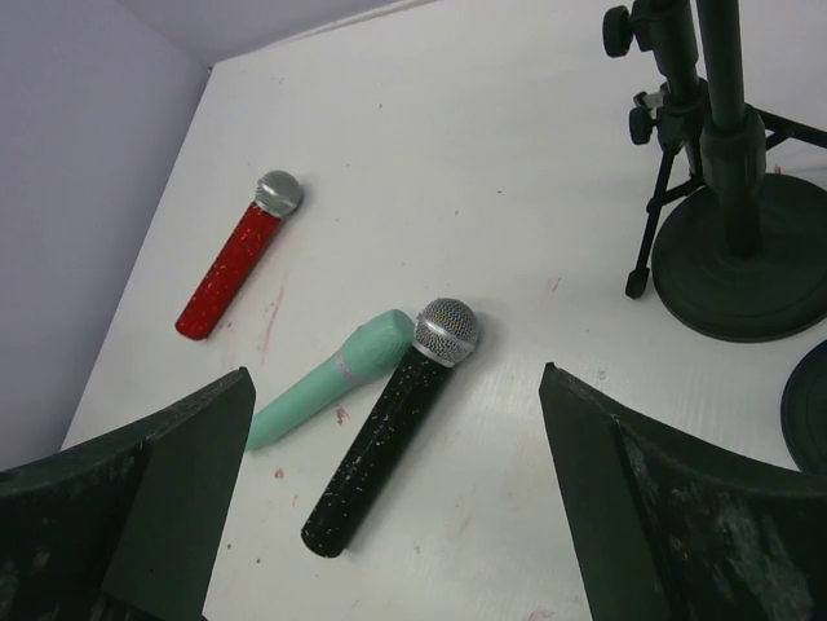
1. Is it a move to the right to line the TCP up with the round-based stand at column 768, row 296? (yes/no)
yes
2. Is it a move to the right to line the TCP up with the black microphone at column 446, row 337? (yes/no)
yes
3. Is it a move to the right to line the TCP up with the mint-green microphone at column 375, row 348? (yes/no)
no
